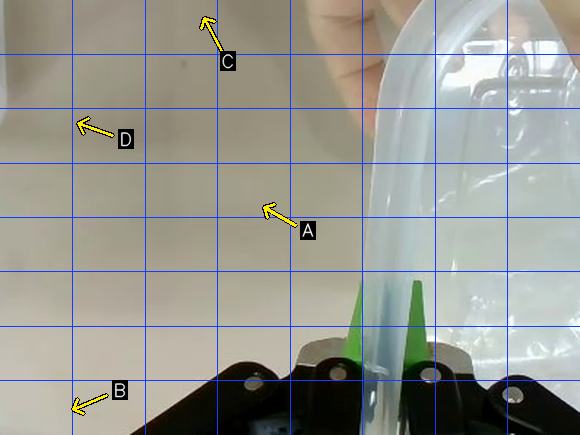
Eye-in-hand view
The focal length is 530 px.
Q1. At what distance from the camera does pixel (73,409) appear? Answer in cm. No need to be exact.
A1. 40 cm

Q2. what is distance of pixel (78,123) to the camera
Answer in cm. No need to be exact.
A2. 26 cm

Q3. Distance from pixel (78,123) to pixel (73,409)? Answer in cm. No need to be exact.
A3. 26 cm

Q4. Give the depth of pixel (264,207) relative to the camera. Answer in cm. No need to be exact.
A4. 29 cm

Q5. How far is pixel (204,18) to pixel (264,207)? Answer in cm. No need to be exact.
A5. 11 cm

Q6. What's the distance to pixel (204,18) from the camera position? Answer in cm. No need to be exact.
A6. 23 cm

